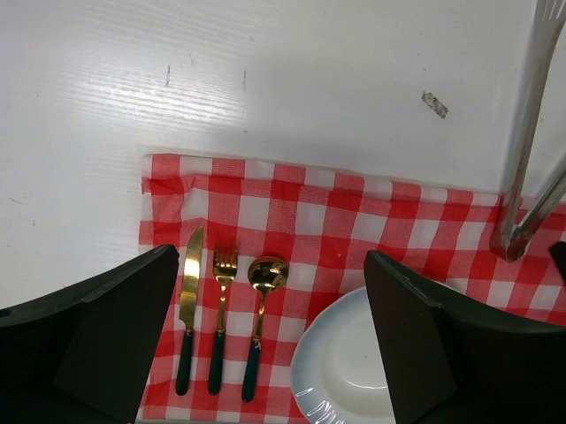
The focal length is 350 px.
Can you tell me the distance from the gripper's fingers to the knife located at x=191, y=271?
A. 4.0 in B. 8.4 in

B. 8.4 in

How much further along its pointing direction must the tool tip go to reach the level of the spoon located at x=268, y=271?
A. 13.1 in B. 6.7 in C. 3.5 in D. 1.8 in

C. 3.5 in

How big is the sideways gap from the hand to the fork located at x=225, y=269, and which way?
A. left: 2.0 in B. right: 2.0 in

A. left: 2.0 in

